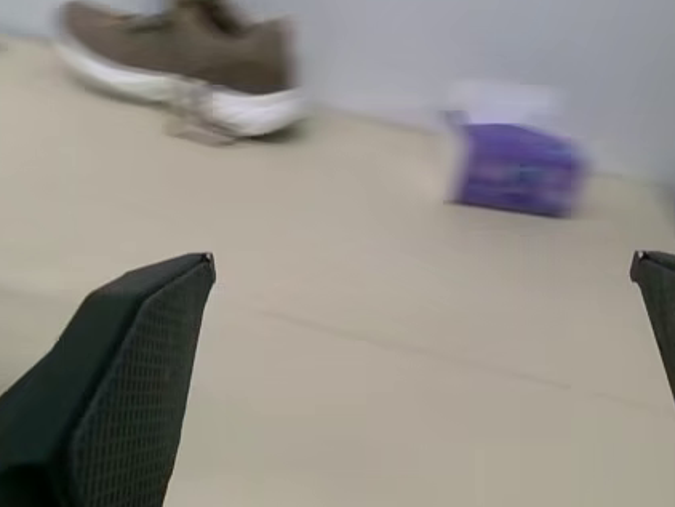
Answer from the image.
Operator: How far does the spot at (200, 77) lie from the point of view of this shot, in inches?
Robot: Close to 23.1 in.
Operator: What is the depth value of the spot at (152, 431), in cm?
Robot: Roughly 7.9 cm.
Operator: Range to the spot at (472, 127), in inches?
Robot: I'd estimate 23.3 in.
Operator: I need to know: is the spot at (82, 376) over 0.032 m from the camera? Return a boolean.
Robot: True
